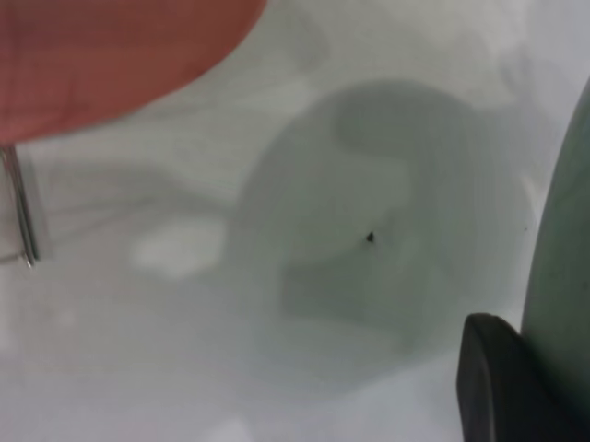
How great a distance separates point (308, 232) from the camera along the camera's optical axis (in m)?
0.263

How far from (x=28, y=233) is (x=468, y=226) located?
0.211 m

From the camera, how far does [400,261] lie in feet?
0.931

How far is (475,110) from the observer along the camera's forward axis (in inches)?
12.10

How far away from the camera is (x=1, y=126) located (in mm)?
194

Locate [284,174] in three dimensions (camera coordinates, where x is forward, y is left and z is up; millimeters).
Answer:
(259, 8, 25)

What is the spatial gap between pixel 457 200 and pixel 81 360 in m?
0.197

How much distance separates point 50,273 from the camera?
0.711 feet

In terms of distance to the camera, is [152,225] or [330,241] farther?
[330,241]

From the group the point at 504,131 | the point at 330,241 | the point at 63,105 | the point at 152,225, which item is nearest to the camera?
the point at 63,105

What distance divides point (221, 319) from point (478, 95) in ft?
0.603

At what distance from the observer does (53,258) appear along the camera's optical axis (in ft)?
0.713

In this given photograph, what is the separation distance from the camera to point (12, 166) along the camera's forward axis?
212 mm

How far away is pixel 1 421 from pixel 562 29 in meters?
0.349

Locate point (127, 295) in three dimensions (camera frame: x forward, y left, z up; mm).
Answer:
(228, 70, -27)

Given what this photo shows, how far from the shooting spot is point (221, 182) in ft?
0.809

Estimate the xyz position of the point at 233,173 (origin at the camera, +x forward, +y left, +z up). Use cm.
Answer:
(24.9, 3.0, 2.4)

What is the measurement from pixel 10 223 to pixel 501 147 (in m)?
0.245

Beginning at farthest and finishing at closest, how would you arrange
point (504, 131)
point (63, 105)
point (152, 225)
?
1. point (504, 131)
2. point (152, 225)
3. point (63, 105)

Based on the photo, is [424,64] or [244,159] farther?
[424,64]

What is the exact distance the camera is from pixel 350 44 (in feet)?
0.906

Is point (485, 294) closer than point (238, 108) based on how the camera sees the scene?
No
